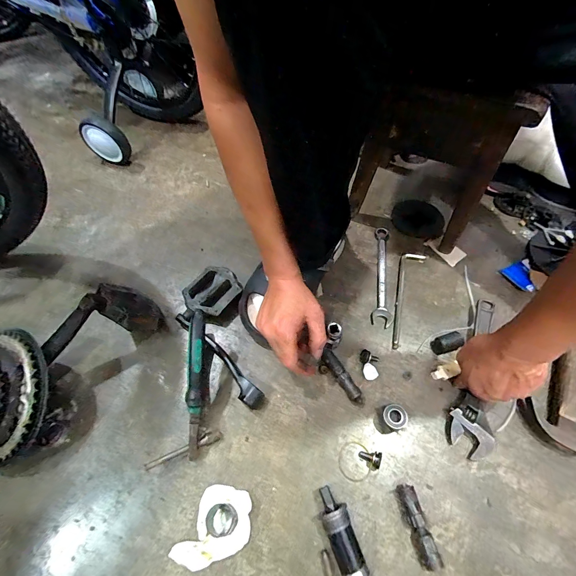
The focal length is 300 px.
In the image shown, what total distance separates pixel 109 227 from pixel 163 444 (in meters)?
0.46

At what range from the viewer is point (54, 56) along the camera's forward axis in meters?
1.06

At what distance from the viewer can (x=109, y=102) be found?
67.9cm

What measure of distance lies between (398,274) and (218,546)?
0.48 metres

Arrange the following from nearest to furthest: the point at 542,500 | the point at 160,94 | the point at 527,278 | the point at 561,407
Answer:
the point at 542,500 < the point at 561,407 < the point at 527,278 < the point at 160,94

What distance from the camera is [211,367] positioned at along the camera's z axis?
0.47m

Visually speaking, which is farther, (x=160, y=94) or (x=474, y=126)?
(x=160, y=94)

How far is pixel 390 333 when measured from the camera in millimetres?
496

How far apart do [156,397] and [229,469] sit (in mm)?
152

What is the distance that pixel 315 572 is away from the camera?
13.52 inches

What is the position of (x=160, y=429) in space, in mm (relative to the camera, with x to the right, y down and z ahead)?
(-180, 199, 420)

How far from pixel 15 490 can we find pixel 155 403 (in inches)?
7.40

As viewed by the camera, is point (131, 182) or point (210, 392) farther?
point (131, 182)

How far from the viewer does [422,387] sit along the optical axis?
17.86 inches

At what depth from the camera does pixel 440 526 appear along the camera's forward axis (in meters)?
0.37

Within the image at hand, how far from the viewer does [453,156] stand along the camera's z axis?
436 millimetres

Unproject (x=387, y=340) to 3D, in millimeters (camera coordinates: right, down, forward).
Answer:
(163, 86, 491)

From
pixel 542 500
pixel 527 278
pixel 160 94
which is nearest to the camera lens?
pixel 542 500

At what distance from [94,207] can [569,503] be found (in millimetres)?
950

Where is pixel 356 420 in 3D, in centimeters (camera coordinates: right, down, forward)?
(9.8, 19.0, 42.9)

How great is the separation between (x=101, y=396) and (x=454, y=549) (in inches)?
20.08

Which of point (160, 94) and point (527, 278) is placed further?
point (160, 94)

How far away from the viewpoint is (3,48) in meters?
0.95
